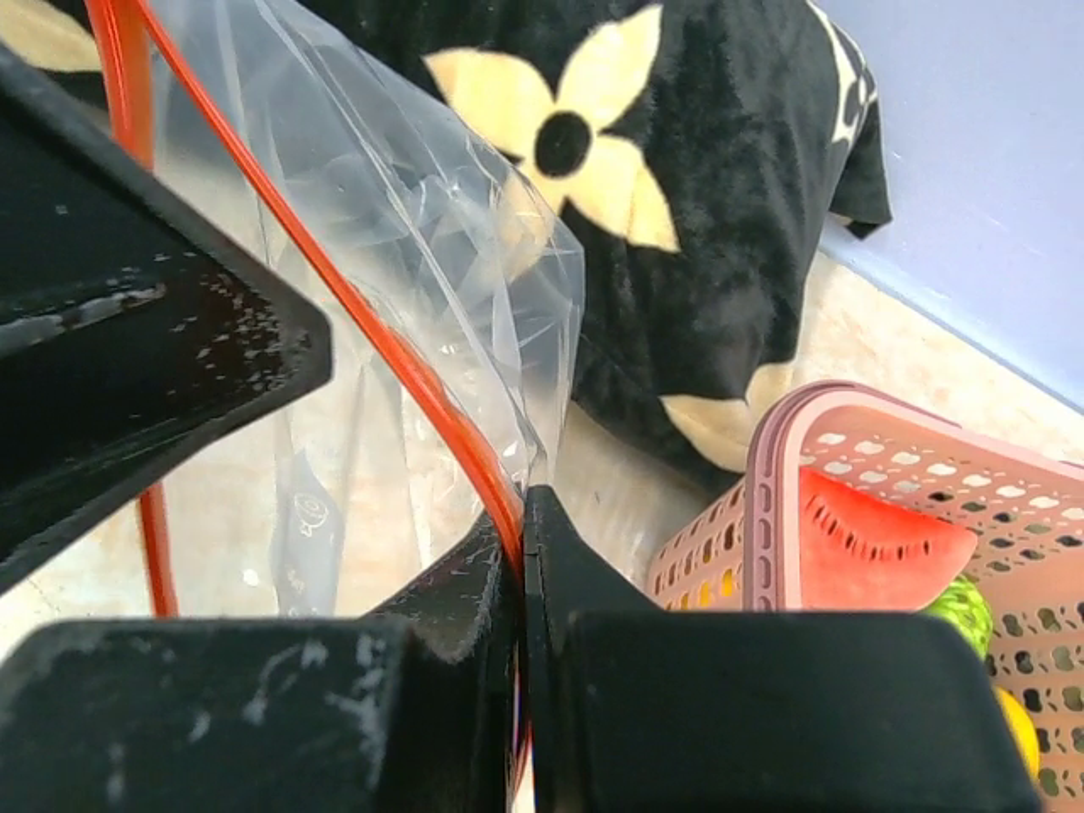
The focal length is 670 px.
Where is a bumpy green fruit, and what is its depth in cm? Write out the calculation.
Position in the image: (961, 605)
Endpoints: (944, 593), (991, 631)
Size in pixels = √((991 - 944)² + (631 - 593)²) = 60 px
Real size ≈ 3.4 cm
Distance from the camera = focal length · real size / size in pixels = 670 · 3.4 / 60 = 38.0 cm
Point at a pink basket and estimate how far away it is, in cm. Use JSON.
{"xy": [898, 453], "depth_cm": 32.5}
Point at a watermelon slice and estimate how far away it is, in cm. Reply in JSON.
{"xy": [874, 554], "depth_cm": 35.2}
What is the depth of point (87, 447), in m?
0.084
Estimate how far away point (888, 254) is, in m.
0.625
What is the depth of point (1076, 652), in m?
0.384
